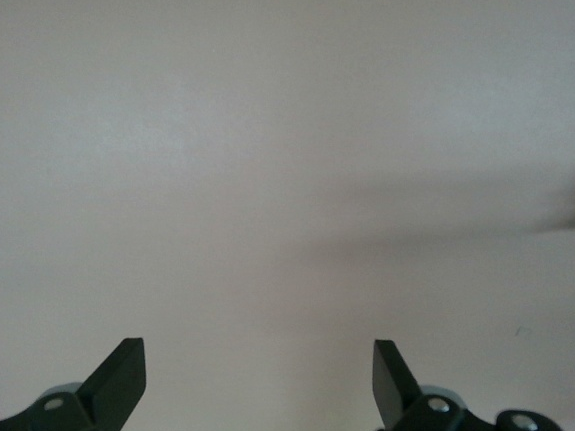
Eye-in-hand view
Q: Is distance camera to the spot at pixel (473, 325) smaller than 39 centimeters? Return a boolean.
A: False
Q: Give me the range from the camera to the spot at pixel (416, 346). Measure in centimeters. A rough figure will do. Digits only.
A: 66
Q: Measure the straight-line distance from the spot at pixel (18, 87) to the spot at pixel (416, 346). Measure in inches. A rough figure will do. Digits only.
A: 30
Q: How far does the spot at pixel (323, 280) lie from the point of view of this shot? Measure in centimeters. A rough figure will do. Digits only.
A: 64
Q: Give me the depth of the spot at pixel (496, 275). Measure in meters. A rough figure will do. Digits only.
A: 0.65
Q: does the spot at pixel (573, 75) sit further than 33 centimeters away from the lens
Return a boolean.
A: True
